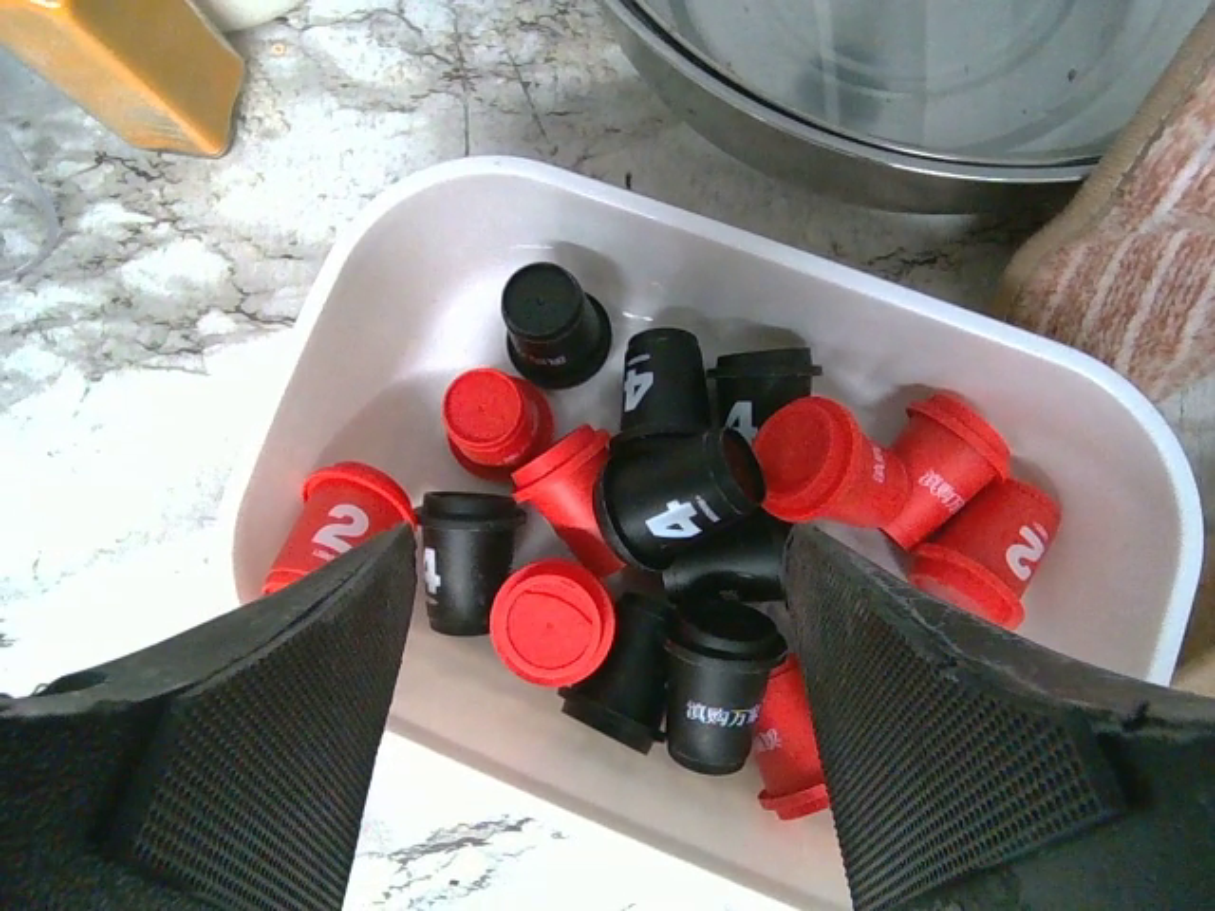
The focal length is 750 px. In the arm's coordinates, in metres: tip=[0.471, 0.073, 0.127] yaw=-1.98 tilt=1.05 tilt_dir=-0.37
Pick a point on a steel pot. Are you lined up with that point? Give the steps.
Steel pot: pixel (912, 97)
Going straight down, the gripper lands at: (611, 564)
Gap right in the image ≈ 0.110 m
Gap up in the image ≈ 0.170 m
Image right, in the arm's axes = (cos(yaw), sin(yaw)) = (cos(-1.98), sin(-1.98)) = (-0.398, -0.917)
Image up, in the arm's axes = (-sin(yaw), cos(yaw)) = (0.917, -0.398)
Move = gap right × image right + gap up × image up = 0.110 × (-0.398, -0.917) + 0.170 × (0.917, -0.398) = (0.112, -0.169) m
Goal = tip + move = (0.471, 0.073) + (0.112, -0.169) = (0.583, -0.096) m
Length of the move = √(0.112² + (-0.169)²) = 0.203 m
Lined up (within 0.02 m)? 0.203 ≥ 0.02, so no
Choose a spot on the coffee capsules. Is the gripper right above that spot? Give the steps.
Coffee capsules: pixel (678, 498)
Going straight down, the gripper lands at: (611, 564)
Gap right in the image ≈ 0.020 m
Gap up in the image ≈ 0.016 m
Image right, in the arm's axes = (cos(yaw), sin(yaw)) = (cos(-1.98), sin(-1.98)) = (-0.398, -0.917)
Image up, in the arm's axes = (-sin(yaw), cos(yaw)) = (0.917, -0.398)
Move = gap right × image right + gap up × image up = 0.020 × (-0.398, -0.917) + 0.016 × (0.917, -0.398) = (0.007, -0.025) m
Goal = tip + move = (0.471, 0.073) + (0.007, -0.025) = (0.478, 0.048) m
Length of the move = √(0.007² + (-0.025)²) = 0.026 m
Lined up (within 0.02 m)? 0.026 ≥ 0.02, so no
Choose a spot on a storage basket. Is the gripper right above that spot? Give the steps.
Storage basket: pixel (361, 285)
Going straight down, the gripper lands at: (611, 564)
Gap right in the image ≈ -0.071 m
Gap up in the image ≈ 0.080 m
Image right, in the arm's axes = (cos(yaw), sin(yaw)) = (cos(-1.98), sin(-1.98)) = (-0.398, -0.917)
Image up, in the arm's axes = (-sin(yaw), cos(yaw)) = (0.917, -0.398)
Move = gap right × image right + gap up × image up = -0.071 × (-0.398, -0.917) + 0.080 × (0.917, -0.398) = (0.102, 0.033) m
Goal = tip + move = (0.471, 0.073) + (0.102, 0.033) = (0.573, 0.106) m
Length of the move = √(0.102² + 0.033²) = 0.107 m
Lined up (within 0.02 m)? 0.107 ≥ 0.02, so no
